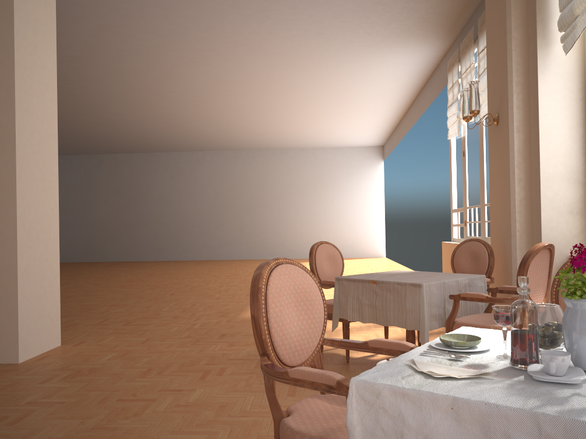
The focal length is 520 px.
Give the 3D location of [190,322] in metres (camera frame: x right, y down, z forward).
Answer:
(-1.16, 1.18, 5.86)

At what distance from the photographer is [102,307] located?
7.26 meters

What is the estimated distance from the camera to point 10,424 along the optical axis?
2806 mm

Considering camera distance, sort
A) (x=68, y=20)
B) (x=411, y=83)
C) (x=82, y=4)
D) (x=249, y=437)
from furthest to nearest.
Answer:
1. (x=411, y=83)
2. (x=68, y=20)
3. (x=82, y=4)
4. (x=249, y=437)

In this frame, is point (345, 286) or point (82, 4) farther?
point (82, 4)

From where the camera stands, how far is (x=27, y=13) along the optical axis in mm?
4390

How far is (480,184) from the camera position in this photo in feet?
21.9

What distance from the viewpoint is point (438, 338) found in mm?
1631

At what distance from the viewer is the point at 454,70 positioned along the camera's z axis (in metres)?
7.78

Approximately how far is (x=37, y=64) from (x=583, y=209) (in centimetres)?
466

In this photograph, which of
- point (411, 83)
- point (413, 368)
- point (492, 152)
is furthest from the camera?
point (411, 83)

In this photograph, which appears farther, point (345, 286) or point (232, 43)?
point (232, 43)

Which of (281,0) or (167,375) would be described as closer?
(167,375)

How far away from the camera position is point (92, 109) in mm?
12294

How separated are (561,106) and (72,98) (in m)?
10.2

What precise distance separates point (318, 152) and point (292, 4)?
39.1 ft

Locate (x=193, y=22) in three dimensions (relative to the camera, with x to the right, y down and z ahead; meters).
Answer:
(-1.42, -2.79, 7.36)

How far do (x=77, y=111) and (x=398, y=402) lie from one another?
509 inches

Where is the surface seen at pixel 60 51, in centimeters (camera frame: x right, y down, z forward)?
(-377, -272, 840)

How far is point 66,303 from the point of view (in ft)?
25.3

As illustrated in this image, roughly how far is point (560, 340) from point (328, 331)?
399cm

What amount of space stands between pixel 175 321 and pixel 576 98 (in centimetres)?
459

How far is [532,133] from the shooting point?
4.09 m
